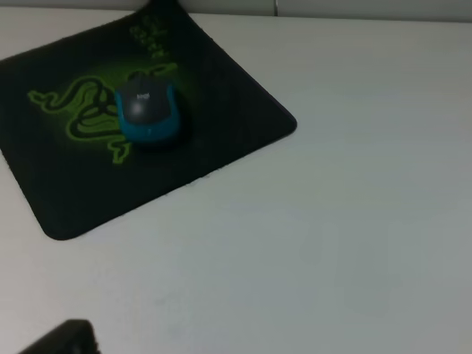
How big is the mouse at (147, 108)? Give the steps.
Real size: about 7.1 cm
Edges: (142, 74), (154, 146)
Size in pixels = sqrt((154 - 142)^2 + (146 - 74)^2) = 73 px
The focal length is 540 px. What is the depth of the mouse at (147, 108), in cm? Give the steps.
Depth = focal length * real size / size in pixels = 540 * 7.1 / 73 = 52.5 cm
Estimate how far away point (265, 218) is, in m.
0.46
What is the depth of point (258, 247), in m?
0.44
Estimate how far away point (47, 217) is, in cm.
46.7
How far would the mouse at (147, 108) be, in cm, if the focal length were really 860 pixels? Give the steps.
Depth = focal length * real size / size in pixels = 860 * 7.1 / 73 = 83.6 cm
